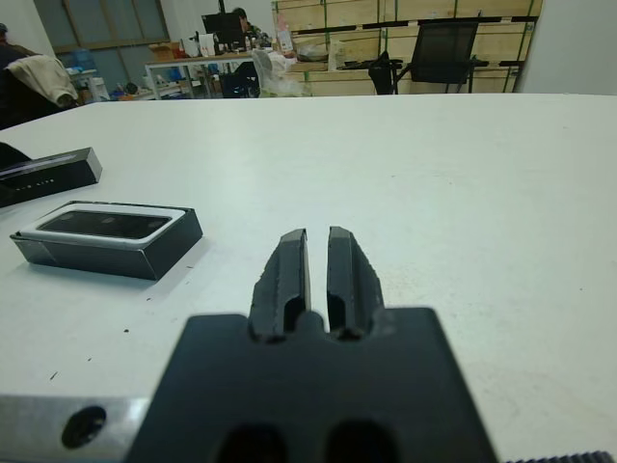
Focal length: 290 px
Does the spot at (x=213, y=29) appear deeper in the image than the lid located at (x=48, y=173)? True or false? True.
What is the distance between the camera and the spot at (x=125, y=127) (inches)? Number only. 19.6
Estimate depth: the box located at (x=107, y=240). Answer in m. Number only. 0.159
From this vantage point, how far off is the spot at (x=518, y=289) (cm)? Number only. 14.3
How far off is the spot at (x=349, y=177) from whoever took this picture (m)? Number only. 0.264
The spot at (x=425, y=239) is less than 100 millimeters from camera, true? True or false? False.
